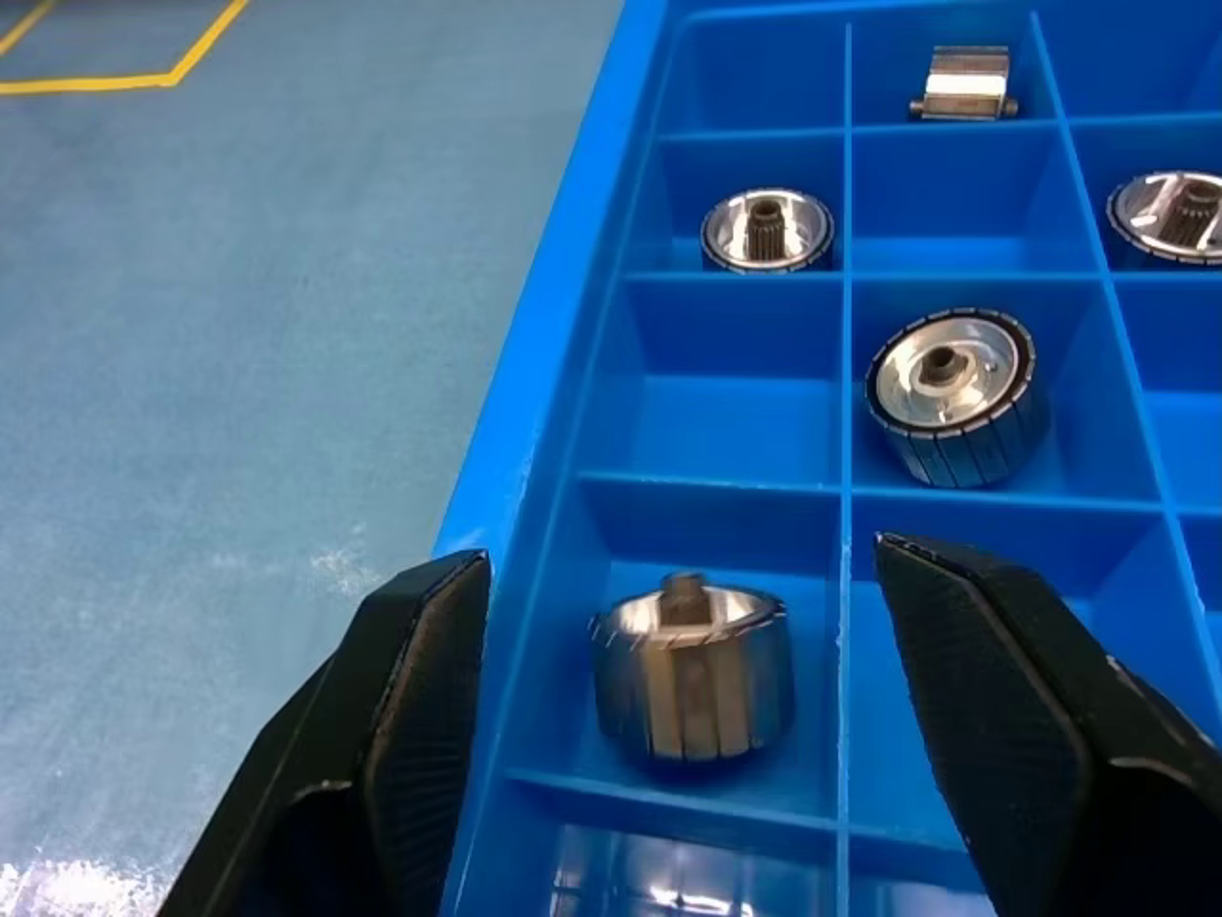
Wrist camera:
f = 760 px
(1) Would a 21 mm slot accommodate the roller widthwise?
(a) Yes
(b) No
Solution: (b)
